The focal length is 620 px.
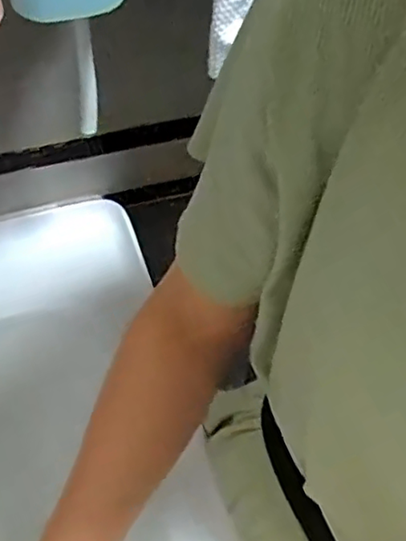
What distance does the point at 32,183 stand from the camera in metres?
0.641

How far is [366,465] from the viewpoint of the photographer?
1.032 ft

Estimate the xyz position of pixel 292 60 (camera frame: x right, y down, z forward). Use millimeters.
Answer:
(34, -80, 243)

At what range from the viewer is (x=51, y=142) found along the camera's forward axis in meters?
0.601

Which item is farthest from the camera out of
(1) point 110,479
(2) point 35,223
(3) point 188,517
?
(2) point 35,223

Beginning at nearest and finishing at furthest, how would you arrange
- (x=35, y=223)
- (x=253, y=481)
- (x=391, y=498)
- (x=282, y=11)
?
(x=282, y=11), (x=391, y=498), (x=253, y=481), (x=35, y=223)

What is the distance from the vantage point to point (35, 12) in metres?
0.333

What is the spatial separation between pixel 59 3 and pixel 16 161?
0.297 m

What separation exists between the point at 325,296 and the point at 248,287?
0.055m

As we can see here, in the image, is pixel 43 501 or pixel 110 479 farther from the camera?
pixel 43 501

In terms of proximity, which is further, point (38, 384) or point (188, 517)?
point (38, 384)

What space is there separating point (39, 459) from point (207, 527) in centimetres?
22.2

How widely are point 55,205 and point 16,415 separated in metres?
0.235

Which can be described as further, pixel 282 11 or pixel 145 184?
pixel 145 184

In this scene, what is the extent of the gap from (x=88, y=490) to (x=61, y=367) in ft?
1.017

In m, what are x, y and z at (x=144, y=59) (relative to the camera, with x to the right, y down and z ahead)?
(-0.053, -0.191, 0.562)

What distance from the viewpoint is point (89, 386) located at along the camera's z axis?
2.313ft

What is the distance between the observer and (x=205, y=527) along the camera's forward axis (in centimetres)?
57.0

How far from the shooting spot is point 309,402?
1.082 ft

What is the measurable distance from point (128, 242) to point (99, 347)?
124mm

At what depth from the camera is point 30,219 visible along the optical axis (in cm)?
67.2

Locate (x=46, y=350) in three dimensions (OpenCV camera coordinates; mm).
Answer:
(-171, 87, 666)

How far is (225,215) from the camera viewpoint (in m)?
0.332
